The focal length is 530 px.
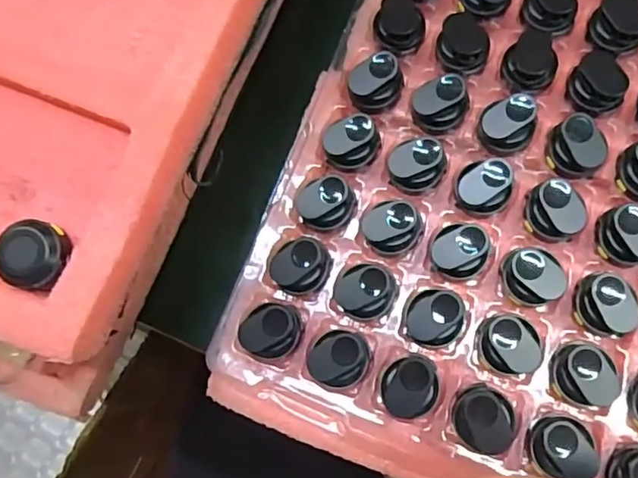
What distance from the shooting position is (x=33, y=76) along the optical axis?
257 millimetres

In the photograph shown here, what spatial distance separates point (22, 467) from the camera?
2.327 ft

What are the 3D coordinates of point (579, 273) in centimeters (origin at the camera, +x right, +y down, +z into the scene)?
(12.9, 1.7, 25.1)

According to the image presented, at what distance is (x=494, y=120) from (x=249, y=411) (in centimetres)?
19.6

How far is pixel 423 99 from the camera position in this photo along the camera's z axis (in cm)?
28.1

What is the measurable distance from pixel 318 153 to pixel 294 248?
0.057 m

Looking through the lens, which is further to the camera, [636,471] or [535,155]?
[535,155]

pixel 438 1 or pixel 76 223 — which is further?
pixel 438 1

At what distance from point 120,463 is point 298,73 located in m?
0.569

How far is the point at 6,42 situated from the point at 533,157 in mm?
269

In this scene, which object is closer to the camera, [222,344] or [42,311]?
[42,311]

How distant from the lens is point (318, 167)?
0.287 metres

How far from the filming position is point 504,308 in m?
0.253

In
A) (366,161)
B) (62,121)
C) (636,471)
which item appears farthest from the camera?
(366,161)

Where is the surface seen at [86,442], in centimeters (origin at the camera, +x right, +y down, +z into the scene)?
(-23.8, 21.2, 56.4)

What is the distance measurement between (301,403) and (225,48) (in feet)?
0.573

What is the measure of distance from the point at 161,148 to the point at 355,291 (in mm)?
110

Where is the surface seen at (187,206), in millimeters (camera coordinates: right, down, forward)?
(-78, -19, 329)

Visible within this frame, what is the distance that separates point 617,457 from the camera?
9.05 inches

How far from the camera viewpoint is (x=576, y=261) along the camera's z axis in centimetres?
25.3

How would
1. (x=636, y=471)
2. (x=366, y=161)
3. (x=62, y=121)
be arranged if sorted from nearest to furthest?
(x=636, y=471)
(x=62, y=121)
(x=366, y=161)

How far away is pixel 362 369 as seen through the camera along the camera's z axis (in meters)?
0.259

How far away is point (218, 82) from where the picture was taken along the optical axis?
250mm
